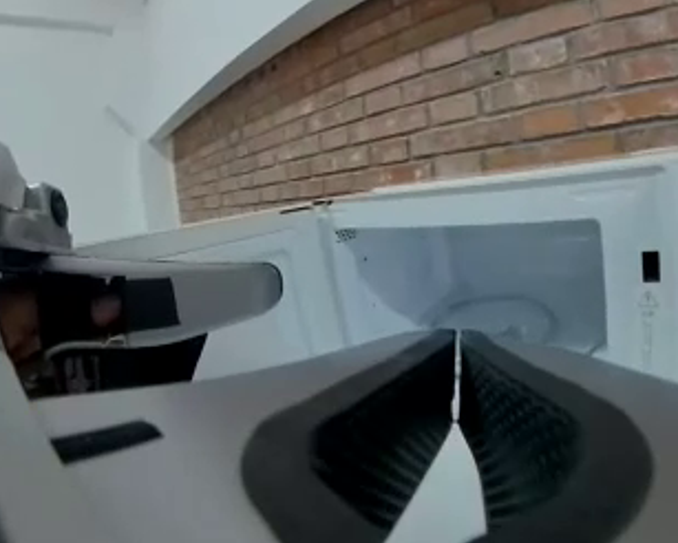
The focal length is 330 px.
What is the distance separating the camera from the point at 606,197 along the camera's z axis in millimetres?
165

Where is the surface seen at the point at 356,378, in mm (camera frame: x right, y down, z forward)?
(4, 26, 85)

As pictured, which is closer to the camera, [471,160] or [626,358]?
[626,358]

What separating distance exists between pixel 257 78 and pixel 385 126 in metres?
0.641

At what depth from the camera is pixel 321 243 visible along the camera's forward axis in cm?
39.1

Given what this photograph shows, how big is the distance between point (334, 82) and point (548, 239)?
664 mm

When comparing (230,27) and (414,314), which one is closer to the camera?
(414,314)

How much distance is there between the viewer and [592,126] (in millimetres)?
377

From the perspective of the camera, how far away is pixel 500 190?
0.728ft

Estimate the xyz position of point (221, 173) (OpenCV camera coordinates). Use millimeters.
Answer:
(-519, -396, 1457)

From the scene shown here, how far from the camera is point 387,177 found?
74.1 cm

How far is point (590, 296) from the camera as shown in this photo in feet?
1.270

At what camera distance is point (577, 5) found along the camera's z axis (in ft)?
1.040

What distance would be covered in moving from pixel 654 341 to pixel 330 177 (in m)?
0.827

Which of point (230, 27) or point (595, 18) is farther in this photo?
point (230, 27)

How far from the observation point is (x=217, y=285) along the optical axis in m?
0.160

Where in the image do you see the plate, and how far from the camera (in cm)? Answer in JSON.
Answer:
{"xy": [506, 314], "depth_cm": 46.0}

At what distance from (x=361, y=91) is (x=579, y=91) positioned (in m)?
0.509
